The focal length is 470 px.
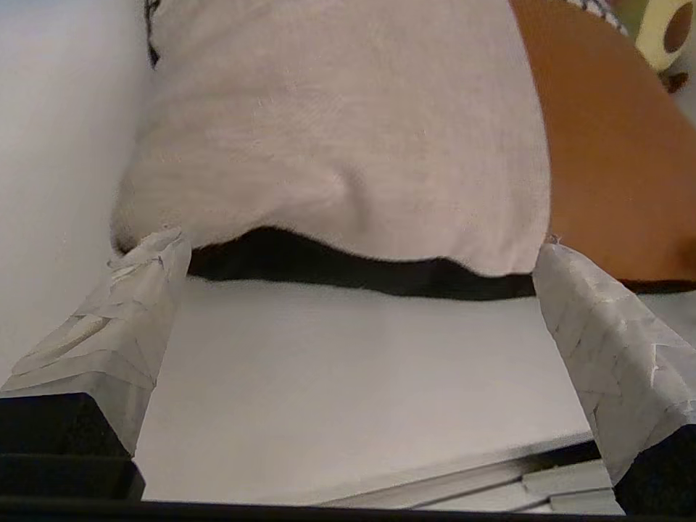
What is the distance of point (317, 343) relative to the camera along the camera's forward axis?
0.287m

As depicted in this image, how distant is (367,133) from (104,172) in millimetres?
185

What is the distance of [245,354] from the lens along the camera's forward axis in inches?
10.52

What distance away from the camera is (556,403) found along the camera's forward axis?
1.069 ft

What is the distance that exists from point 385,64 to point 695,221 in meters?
0.228

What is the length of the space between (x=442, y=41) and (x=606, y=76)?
0.423 ft

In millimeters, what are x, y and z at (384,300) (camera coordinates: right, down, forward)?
(23, 26, 318)

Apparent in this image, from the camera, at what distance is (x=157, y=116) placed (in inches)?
9.43

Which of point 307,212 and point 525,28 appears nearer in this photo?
point 307,212

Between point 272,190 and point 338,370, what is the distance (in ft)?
0.426

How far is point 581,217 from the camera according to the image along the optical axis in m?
0.278

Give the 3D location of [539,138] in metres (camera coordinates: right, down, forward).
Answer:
(0.106, -0.068, 0.270)

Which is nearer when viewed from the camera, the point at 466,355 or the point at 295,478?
the point at 295,478

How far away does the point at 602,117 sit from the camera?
0.993ft

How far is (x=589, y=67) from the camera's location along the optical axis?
0.314m

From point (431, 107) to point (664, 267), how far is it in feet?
0.631

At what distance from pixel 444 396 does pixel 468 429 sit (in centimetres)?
2.4

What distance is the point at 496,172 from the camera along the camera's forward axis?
248 mm

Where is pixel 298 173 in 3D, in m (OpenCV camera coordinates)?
(-0.022, -0.038, 0.204)

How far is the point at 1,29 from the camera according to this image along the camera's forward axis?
0.333 m

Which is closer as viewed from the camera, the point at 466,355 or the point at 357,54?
the point at 357,54
